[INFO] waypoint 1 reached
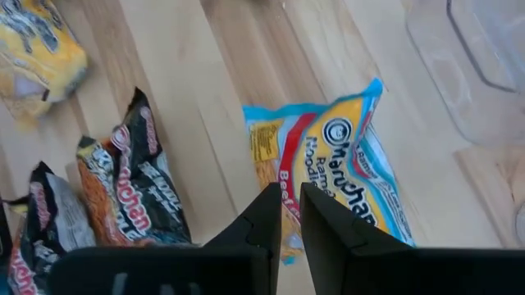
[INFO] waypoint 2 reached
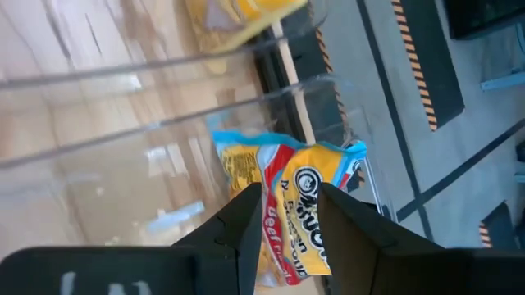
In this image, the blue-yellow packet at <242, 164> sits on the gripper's left.
